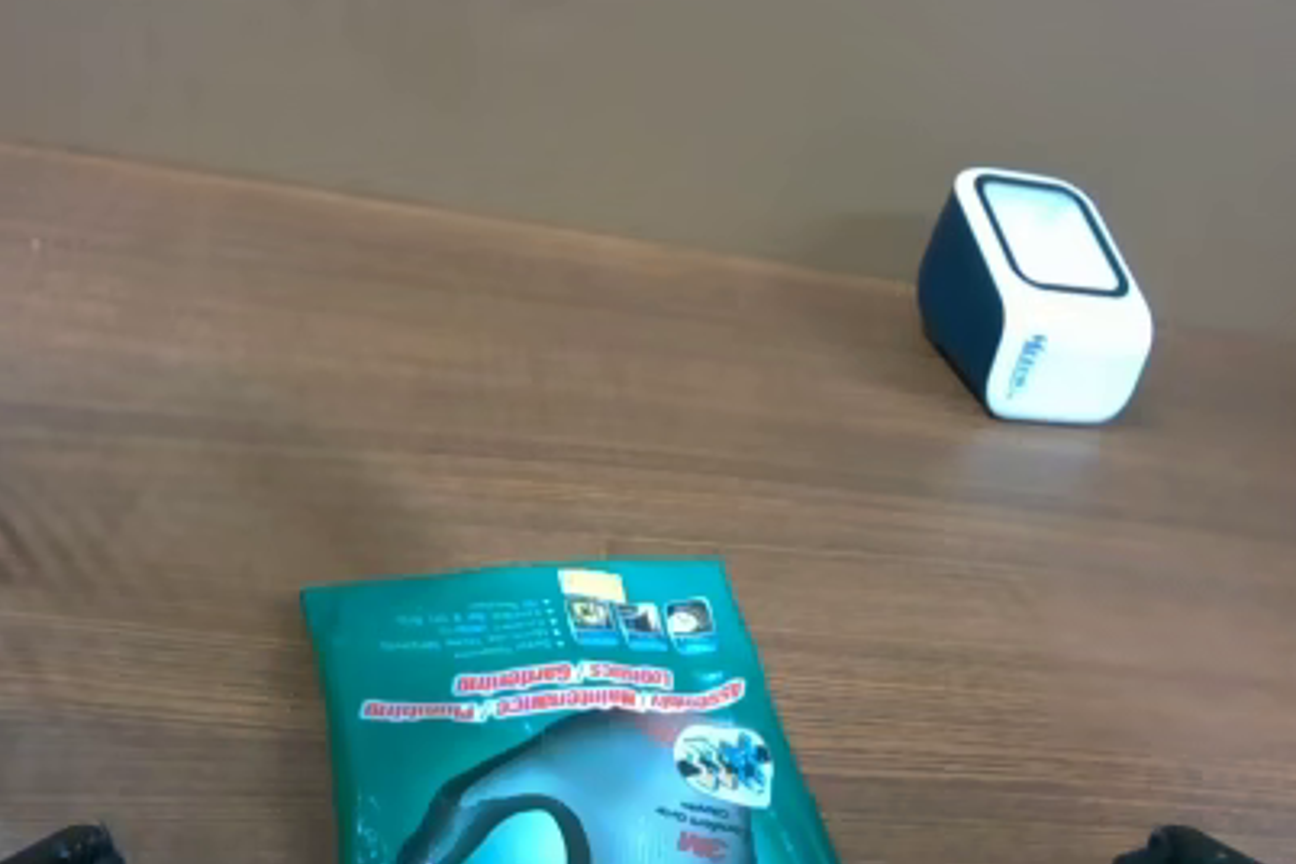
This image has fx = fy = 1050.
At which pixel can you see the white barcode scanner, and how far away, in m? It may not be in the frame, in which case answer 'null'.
column 1042, row 294, 0.508 m

